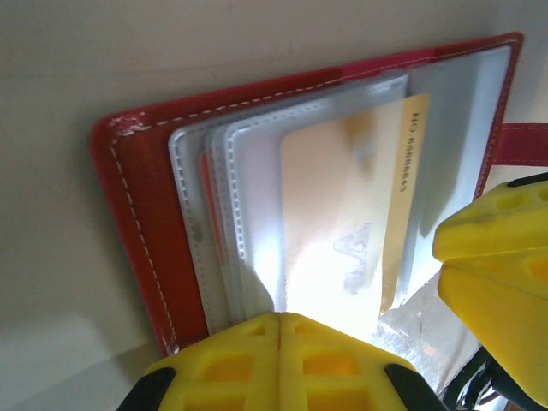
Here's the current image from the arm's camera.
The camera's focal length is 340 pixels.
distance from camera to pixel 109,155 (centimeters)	5.8
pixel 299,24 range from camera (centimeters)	7.6
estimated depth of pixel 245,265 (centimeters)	8.5
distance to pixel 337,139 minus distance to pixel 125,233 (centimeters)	2.7
